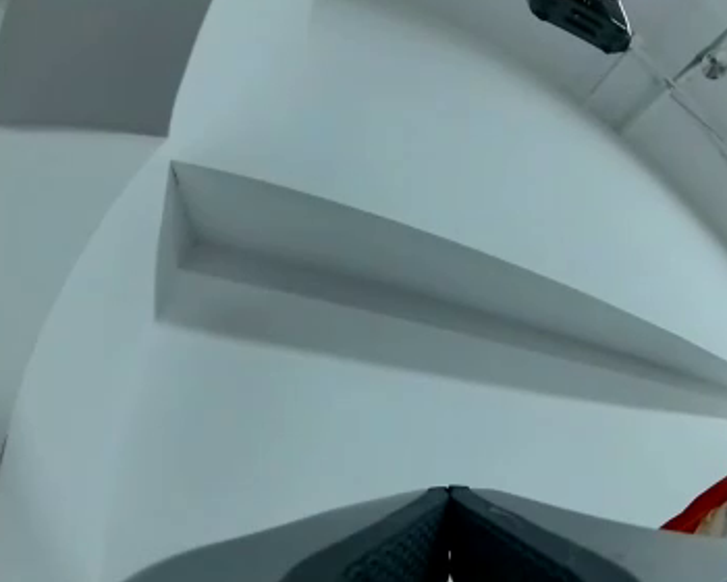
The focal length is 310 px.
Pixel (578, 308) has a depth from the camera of 52.0 centimetres.
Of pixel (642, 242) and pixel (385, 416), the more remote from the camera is pixel (642, 242).
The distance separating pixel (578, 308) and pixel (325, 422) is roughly 51.0 centimetres.
